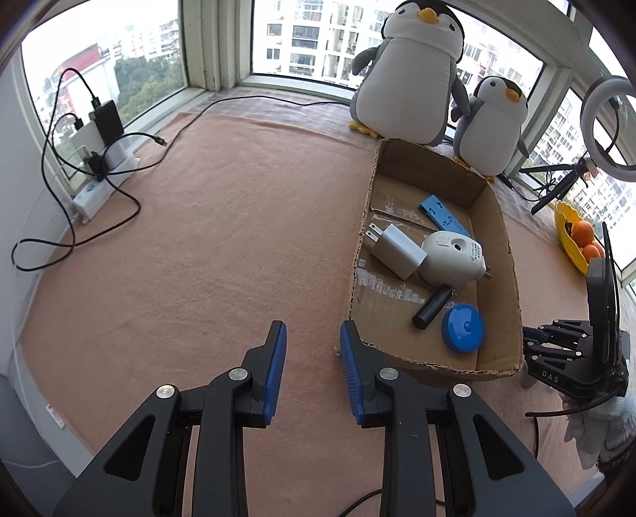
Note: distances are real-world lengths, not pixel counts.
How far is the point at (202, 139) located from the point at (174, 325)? 11.7 in
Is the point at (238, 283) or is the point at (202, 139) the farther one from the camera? the point at (202, 139)
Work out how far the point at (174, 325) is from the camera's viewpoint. 7.5 in
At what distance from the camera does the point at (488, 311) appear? 8.2 in
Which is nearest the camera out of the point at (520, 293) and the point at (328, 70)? the point at (520, 293)
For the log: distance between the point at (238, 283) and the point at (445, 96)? 16.5 in
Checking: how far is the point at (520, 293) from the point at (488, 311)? 4.6 in
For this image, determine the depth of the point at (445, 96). 11.4 in
